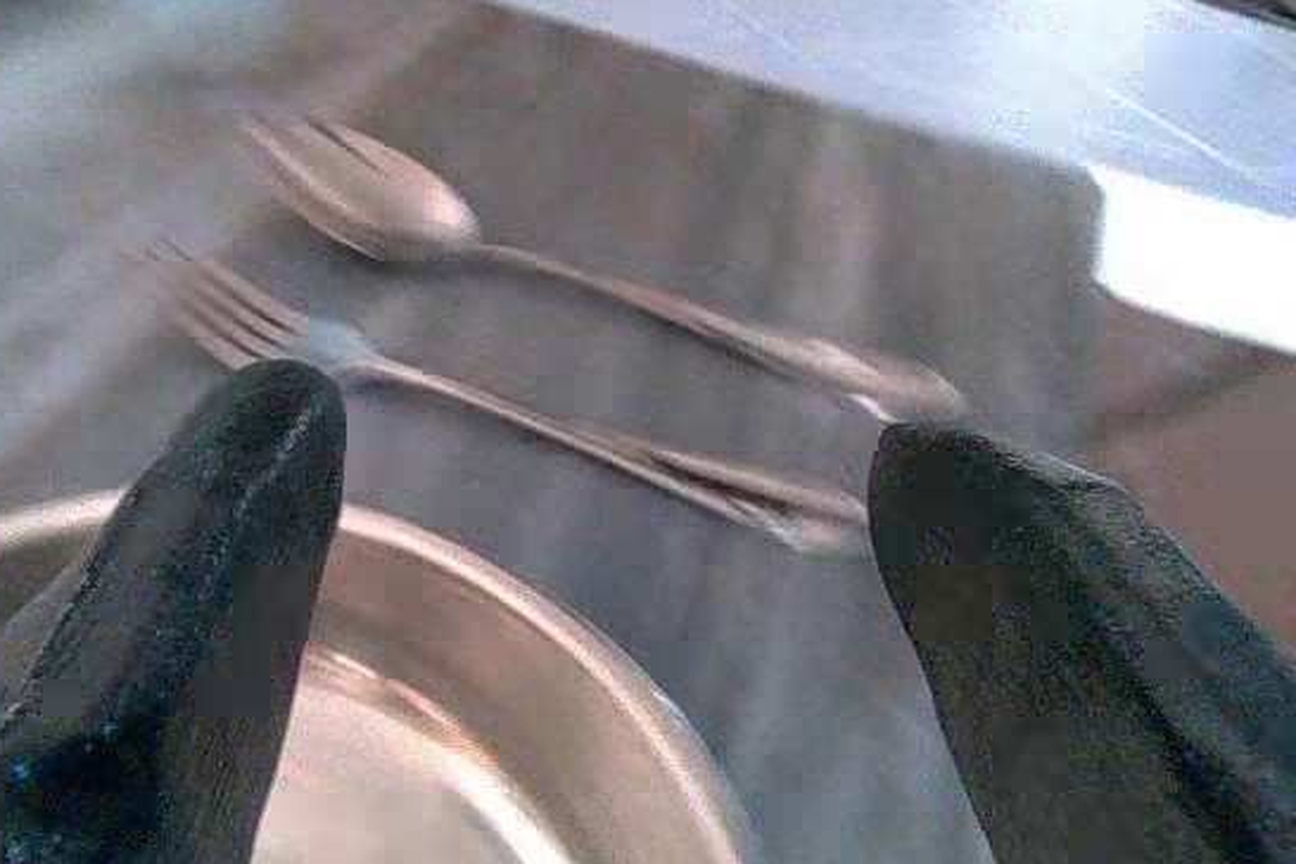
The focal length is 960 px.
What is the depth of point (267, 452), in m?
0.079
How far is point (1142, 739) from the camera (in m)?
0.061
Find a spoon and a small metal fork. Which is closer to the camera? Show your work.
Spoon: at (354, 186), depth ≈ 27.6 cm
Small metal fork: at (243, 326), depth ≈ 23.3 cm
Compare the depths: 23.3 < 27.6
Closer to the camera: small metal fork
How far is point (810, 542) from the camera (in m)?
0.199
